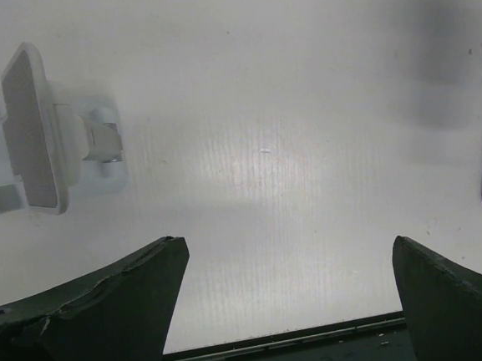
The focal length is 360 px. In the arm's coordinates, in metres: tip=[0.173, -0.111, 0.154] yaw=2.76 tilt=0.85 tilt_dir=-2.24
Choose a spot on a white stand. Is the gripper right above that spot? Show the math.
White stand: pixel (32, 133)
Where the gripper would land: (233, 212)
Offset right in the image ~ -0.099 m
Offset up in the image ~ 0.045 m
Image right, in the arm's axes = (cos(yaw), sin(yaw)) = (cos(2.76), sin(2.76)) = (-0.928, 0.372)
Image up, in the arm's axes = (-sin(yaw), cos(yaw)) = (-0.372, -0.928)
Move = offset right * image right + offset up * image up = -0.099 * (-0.928, 0.372) + 0.045 * (-0.372, -0.928) = (0.075, -0.079) m
Target = tip + move = (0.173, -0.111) + (0.075, -0.079) = (0.248, -0.190) m
Length of the move = sqrt(0.075**2 + (-0.079)**2) = 0.109 m
Lined up (within 0.02 m)? 0.109 >= 0.02, so no
